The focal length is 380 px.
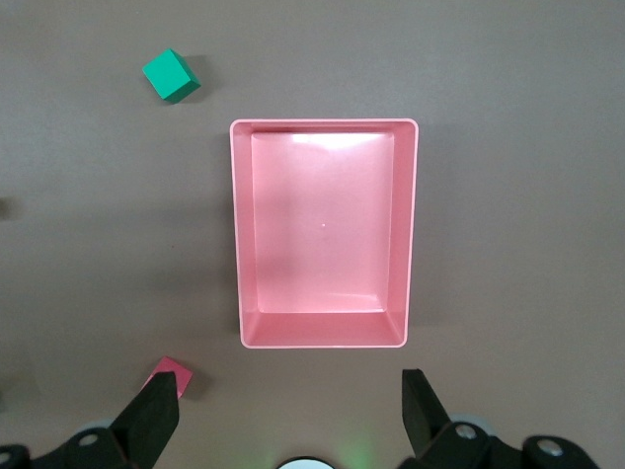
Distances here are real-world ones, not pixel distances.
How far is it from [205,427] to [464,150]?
2.174ft

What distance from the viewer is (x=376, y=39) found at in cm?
55.1

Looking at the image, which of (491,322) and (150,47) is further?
(491,322)

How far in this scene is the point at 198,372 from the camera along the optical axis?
0.679 metres

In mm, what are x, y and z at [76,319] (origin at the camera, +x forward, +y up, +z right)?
(658, -147, -408)

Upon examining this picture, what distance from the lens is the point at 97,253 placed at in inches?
24.81

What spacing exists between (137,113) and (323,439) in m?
0.649

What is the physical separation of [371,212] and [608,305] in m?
0.440

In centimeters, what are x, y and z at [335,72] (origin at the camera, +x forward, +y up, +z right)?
(56.2, 23.9, 3.4)

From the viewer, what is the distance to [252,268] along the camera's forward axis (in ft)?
2.003

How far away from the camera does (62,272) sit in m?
0.639

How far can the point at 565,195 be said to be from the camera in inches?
23.56

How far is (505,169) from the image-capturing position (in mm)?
591

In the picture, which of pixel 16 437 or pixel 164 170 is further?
pixel 16 437

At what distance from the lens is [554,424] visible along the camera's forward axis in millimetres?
695

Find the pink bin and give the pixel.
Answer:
(323,125)

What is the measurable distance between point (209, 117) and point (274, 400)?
0.500m

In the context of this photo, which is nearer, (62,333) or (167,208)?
(167,208)
